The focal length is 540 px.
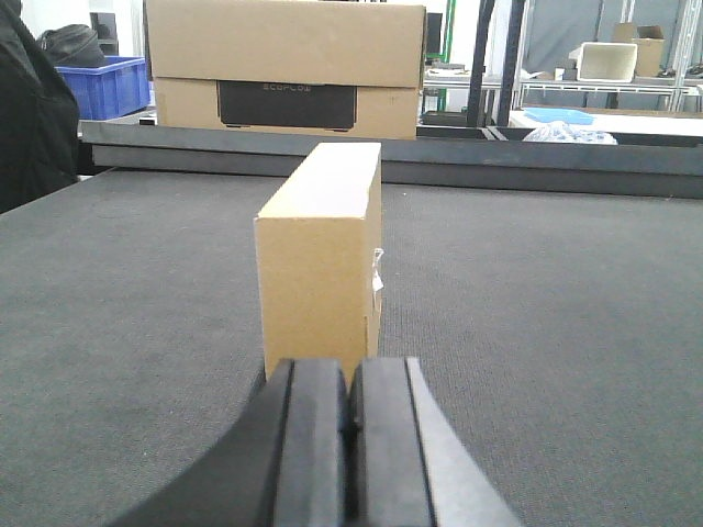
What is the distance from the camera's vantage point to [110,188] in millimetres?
881

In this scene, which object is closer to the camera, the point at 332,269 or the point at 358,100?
the point at 332,269

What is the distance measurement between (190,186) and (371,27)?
1.290ft

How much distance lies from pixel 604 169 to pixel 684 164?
0.124m

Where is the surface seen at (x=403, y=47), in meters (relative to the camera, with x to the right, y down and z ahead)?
(0.109, -0.313, 0.896)

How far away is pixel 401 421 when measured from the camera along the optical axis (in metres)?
0.089

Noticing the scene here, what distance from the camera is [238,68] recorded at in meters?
0.919

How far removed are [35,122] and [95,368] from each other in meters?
0.831

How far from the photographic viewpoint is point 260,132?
93.2 cm

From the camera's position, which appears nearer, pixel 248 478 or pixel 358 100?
pixel 248 478

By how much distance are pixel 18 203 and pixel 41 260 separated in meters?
0.554

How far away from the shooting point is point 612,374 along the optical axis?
40.9cm

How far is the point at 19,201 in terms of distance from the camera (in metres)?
1.047

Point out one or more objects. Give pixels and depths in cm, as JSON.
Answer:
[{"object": "large cardboard box", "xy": [286, 65], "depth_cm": 91.4}, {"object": "brown cardboard package", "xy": [323, 255], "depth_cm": 27.4}, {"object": "blue crate", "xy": [104, 85], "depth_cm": 157.6}]

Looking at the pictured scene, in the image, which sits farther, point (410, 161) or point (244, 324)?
point (410, 161)

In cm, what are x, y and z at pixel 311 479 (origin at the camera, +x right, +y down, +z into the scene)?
(-0.4, 3.3, 7.4)

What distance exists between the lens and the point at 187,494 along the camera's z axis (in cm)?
7.1

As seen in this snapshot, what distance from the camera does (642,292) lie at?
55.0 centimetres
